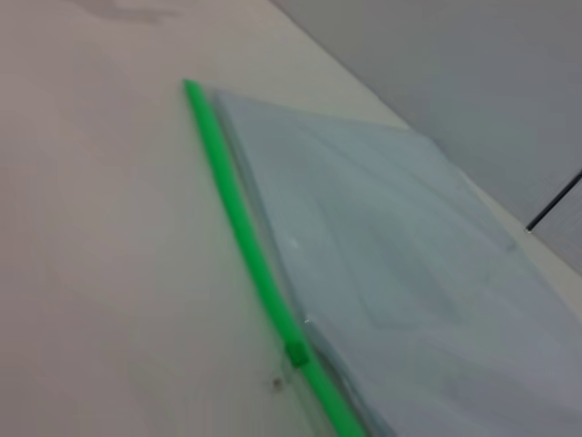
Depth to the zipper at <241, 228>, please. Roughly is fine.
28 cm
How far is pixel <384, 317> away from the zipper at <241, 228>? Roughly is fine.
8 cm
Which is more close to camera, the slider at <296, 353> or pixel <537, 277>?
The slider at <296, 353>
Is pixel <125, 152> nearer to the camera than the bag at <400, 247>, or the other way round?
Pixel <125, 152>
